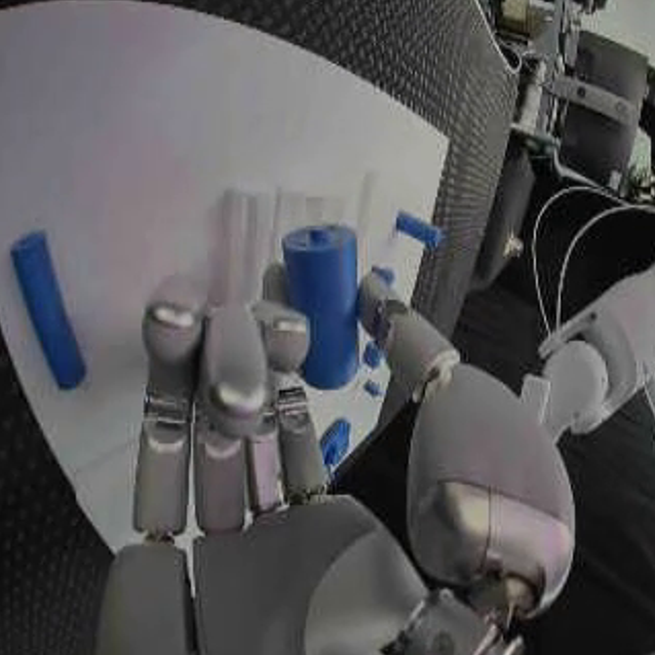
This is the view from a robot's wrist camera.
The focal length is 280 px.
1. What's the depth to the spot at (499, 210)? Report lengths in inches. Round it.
Looking through the camera, the spot at (499, 210) is about 45in away.
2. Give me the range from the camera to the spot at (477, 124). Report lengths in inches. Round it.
In camera coordinates, the spot at (477, 124) has a depth of 13in.
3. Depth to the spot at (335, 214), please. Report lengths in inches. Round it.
The z-distance from the camera to the spot at (335, 214) is 7in.
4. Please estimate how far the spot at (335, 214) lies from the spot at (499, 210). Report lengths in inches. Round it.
Straight-line distance, the spot at (335, 214) to the spot at (499, 210): 53in.
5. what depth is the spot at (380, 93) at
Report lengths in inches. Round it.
The distance between the lens and the spot at (380, 93) is 7in.
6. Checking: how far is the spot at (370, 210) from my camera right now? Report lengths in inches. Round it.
The picture puts the spot at (370, 210) at a depth of 8in.
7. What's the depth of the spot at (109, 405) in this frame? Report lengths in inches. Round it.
The distance from the camera to the spot at (109, 405) comes out to 4in.
